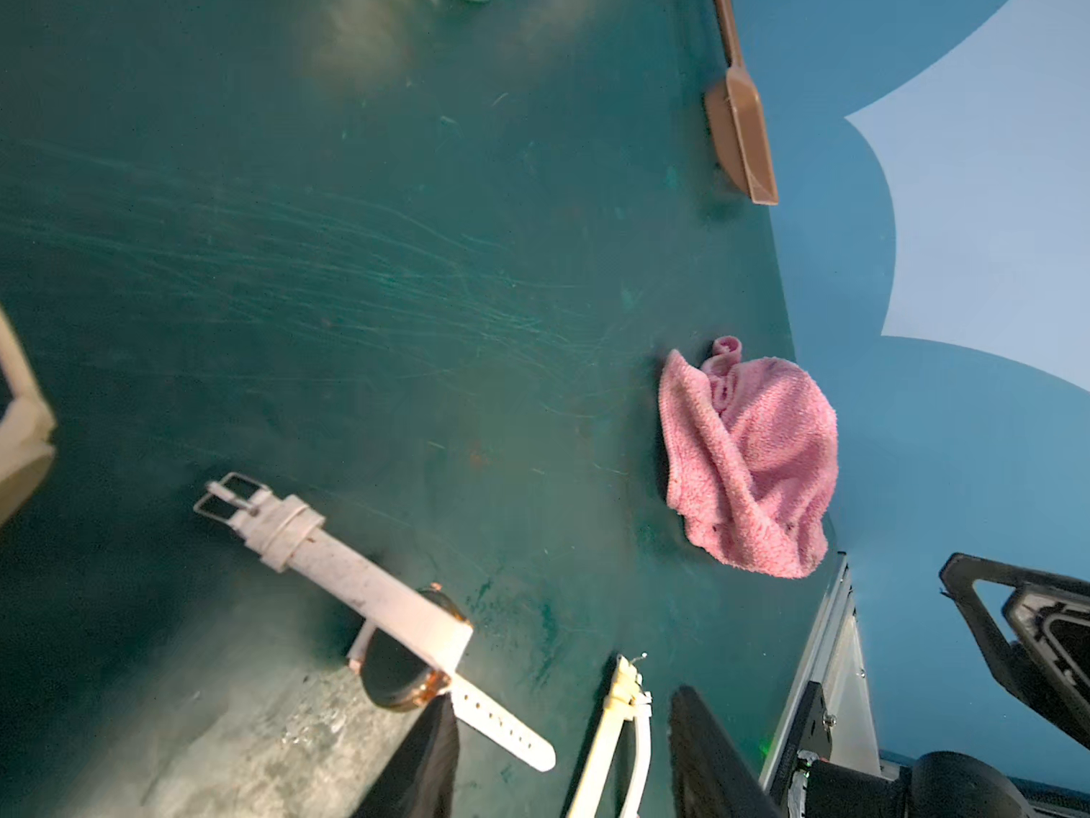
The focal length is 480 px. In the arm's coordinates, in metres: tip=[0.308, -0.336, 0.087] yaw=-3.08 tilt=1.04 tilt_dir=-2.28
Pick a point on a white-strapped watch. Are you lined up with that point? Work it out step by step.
White-strapped watch: at (369, 590)
Going straight down, the gripper lands at: (447, 664)
Gap right in the picture: about -0.017 m
Gap up in the picture: about 0.017 m
Picture right, in the arm's axes = (cos(yaw), sin(yaw)) = (cos(-3.08), sin(-3.08)) = (-0.998, -0.062)
Picture up, in the arm's axes = (-sin(yaw), cos(yaw)) = (0.062, -0.998)
Move = gap right * picture right + gap up * picture up = -0.017 * (-0.998, -0.062) + 0.017 * (0.062, -0.998) = (0.018, -0.016) m
New position = tip + move = (0.308, -0.336) + (0.018, -0.016) = (0.326, -0.352) m
Distance to move = sqrt(0.018^2 + (-0.016)^2) = 0.024 m
Lined up (within 0.02 m)? 0.024 >= 0.02, so no
